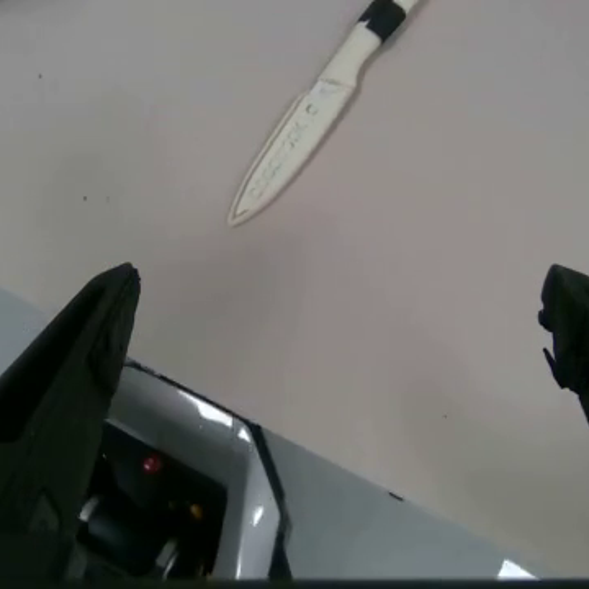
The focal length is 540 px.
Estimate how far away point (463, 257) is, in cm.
29.7
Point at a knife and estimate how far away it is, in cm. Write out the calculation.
Location: (310, 121)
Opposite edges: (301, 94), (337, 121)
Span in the image = sqrt((337 - 301)^2 + (121 - 94)^2) = 45 px
True span ≈ 2.8 cm
Distance from the camera = focal length * true span / span in the image = 540 * 2.8 / 45 = 33.6 cm
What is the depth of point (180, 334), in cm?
30.7
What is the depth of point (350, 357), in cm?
29.3
